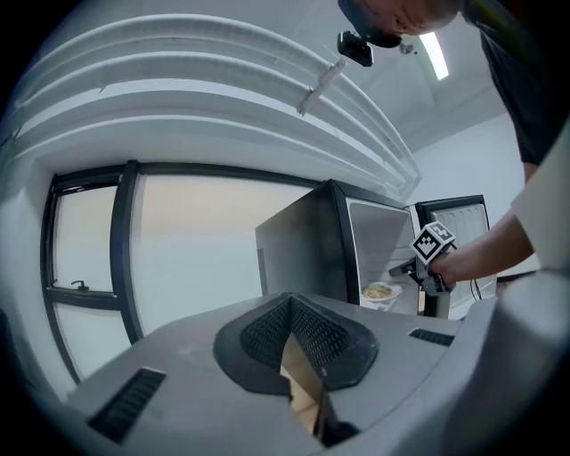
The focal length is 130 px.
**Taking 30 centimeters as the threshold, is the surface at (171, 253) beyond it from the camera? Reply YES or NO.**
YES

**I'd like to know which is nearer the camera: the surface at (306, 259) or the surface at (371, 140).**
the surface at (306, 259)

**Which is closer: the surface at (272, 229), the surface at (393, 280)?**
the surface at (272, 229)

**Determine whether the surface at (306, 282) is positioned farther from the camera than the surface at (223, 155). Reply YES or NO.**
NO

